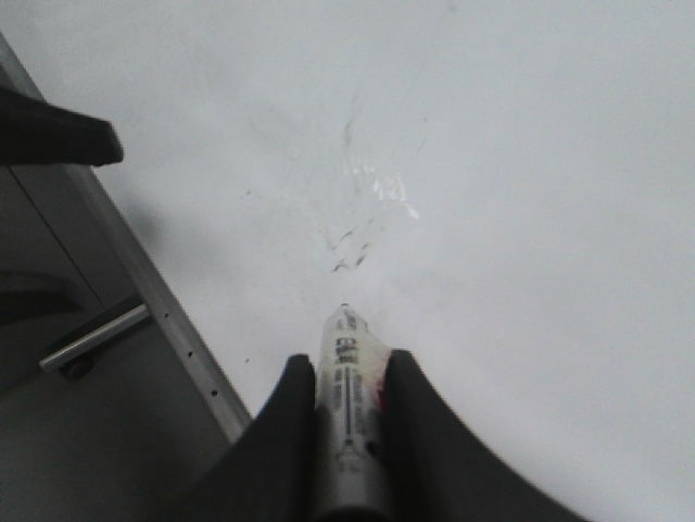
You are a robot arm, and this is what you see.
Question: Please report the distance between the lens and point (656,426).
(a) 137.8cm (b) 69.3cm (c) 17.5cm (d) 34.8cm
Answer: c

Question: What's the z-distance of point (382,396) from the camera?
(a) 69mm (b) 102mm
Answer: b

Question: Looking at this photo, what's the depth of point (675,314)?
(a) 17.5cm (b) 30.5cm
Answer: a

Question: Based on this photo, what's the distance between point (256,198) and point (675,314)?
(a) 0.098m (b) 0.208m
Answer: b

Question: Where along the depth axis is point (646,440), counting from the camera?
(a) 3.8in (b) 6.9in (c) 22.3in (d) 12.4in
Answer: b

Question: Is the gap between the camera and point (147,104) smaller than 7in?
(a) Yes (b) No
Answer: b

